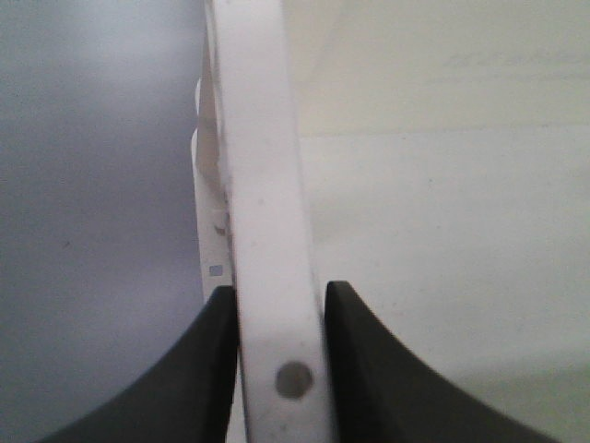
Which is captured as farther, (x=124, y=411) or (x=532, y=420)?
(x=532, y=420)

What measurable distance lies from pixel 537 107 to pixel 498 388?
19.8 cm

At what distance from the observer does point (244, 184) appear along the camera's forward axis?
0.321ft

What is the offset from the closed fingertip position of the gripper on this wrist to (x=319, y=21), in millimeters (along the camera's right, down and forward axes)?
(13, -101, 59)

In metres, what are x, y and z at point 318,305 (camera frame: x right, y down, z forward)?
(0.007, 0.021, 0.091)

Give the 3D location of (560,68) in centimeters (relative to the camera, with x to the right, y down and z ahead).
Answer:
(16.9, -8.2, 28.2)

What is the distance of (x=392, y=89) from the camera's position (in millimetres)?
278

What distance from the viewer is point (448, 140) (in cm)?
35.2

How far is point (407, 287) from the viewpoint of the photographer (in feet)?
1.043

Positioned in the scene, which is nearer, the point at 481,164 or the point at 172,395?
the point at 172,395

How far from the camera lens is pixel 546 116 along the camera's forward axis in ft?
1.146

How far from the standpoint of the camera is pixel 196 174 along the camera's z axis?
1.231 feet

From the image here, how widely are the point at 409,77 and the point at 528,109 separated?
0.414 feet

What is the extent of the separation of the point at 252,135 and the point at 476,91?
245 mm

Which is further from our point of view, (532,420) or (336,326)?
(532,420)

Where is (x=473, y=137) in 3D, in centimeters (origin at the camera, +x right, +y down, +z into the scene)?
(14.7, -5.0, 35.7)

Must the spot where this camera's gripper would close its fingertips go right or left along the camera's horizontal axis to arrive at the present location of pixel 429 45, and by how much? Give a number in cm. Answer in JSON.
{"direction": "right", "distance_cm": 6.8}

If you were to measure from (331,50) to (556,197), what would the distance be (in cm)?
26.0

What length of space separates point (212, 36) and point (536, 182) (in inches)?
13.32

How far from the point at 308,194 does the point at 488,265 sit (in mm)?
142

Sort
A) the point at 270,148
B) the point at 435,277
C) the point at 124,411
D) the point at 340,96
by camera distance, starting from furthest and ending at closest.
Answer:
the point at 435,277, the point at 340,96, the point at 270,148, the point at 124,411

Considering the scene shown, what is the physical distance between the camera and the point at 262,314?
91mm

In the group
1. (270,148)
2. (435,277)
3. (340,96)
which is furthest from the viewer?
(435,277)

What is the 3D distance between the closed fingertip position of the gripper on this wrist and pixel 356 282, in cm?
20.2

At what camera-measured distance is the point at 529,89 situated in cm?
30.5

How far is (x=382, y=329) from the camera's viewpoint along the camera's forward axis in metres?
0.093

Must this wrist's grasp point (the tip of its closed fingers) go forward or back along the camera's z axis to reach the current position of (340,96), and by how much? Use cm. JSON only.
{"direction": "forward", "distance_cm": 15.5}
